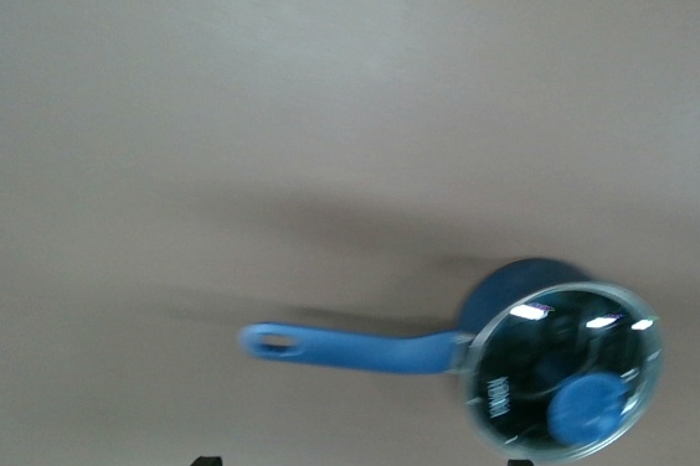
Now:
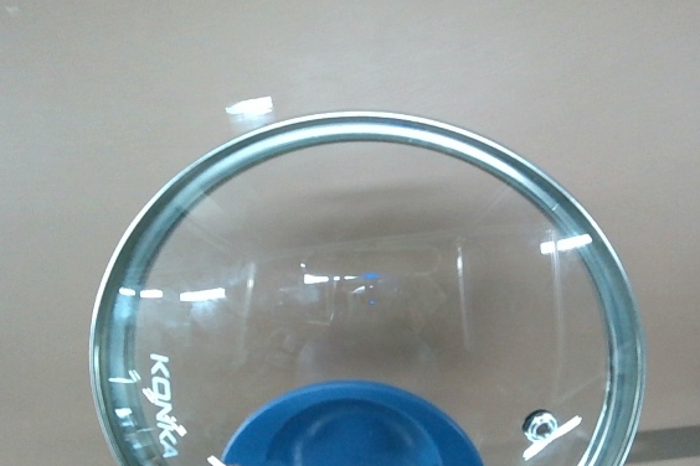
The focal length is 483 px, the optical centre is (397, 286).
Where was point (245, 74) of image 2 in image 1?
out of view
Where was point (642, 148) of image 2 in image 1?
[353, 41]
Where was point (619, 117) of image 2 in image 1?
[337, 5]
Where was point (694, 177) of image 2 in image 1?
[396, 84]
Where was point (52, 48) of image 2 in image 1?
out of view
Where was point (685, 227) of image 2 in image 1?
[382, 128]
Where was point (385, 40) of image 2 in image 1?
out of view
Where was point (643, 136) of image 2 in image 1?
[356, 31]
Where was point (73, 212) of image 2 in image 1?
out of view
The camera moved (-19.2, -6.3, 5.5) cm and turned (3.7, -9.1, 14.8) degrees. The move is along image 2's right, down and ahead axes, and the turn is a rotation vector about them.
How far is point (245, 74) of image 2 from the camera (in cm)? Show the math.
Match in image 1: out of view, so can't triangulate
Depth: about 31.6 cm
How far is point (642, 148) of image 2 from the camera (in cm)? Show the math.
Match in image 1: (353, 41)
Lens distortion: small
Without the rotation = (353, 41) rotated by (-3.7, 9.1, -14.8) degrees = (374, 90)
Shift in x = 374 - 642 = -268 px
Pixels from centre = 374 - 397 = -23 px
Depth = (focal length * move right - pixels from centre * move ahead) / shift = (483 * (-19.2) - (-23) * 5.5) / (-268) = (-9273.6 - (-126.5)) / (-268) = -9147.1 / (-268) = 34.1 cm
